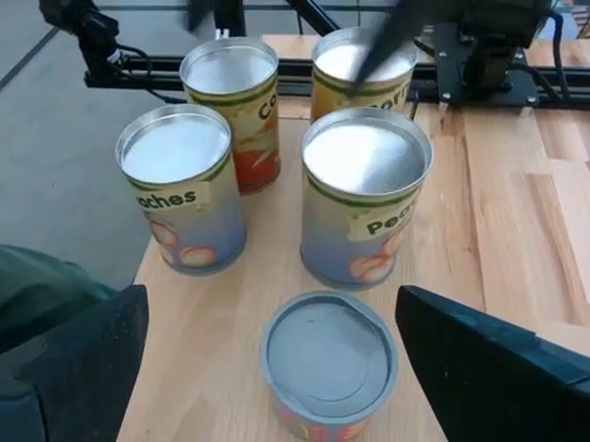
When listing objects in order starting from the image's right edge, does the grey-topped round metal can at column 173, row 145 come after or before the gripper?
after
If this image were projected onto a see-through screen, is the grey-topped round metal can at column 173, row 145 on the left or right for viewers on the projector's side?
left
